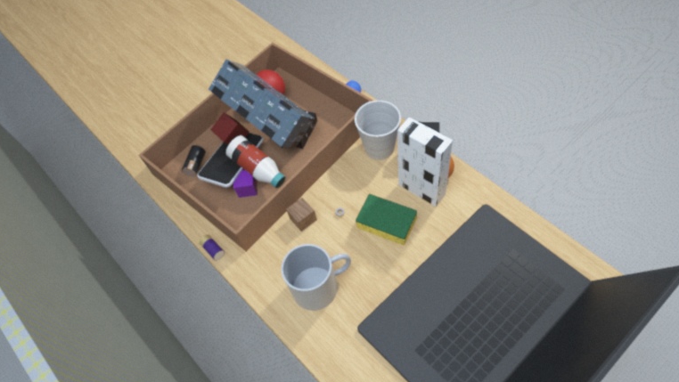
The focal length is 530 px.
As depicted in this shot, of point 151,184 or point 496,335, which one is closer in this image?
point 496,335

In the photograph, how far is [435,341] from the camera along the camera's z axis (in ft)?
2.95

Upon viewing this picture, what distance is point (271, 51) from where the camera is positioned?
4.080 feet

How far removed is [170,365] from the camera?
46.95 inches

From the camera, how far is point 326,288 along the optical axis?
2.978 ft

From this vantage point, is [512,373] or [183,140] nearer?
[512,373]

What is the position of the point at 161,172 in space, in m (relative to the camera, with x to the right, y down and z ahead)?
(-0.358, -0.038, 1.072)

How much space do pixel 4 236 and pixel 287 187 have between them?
470mm

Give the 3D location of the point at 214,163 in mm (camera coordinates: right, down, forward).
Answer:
(-259, -57, 1100)

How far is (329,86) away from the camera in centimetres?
119.1

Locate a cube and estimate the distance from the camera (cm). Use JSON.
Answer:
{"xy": [228, 128], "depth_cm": 108.9}

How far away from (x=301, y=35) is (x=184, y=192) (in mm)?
1522

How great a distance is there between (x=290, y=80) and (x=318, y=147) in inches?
8.44

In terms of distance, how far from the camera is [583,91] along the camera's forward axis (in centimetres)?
205.8

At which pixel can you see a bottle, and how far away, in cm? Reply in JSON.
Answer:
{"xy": [255, 161], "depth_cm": 104.7}

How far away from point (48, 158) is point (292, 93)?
140.7 centimetres

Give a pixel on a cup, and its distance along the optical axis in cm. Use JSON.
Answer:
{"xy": [378, 124], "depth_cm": 112.7}

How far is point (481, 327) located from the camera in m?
0.90

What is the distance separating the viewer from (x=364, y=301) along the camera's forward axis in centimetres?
96.3

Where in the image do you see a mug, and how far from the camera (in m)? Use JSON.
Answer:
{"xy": [310, 273], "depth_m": 0.999}
